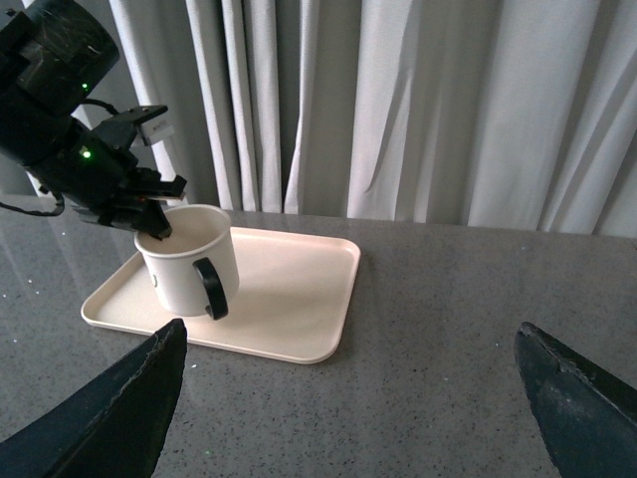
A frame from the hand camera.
the mug offset left or right of the fingertips: Left by 0.127 m.
jaw tips to the mug forward along the gripper's pointing direction: 0.234 m.
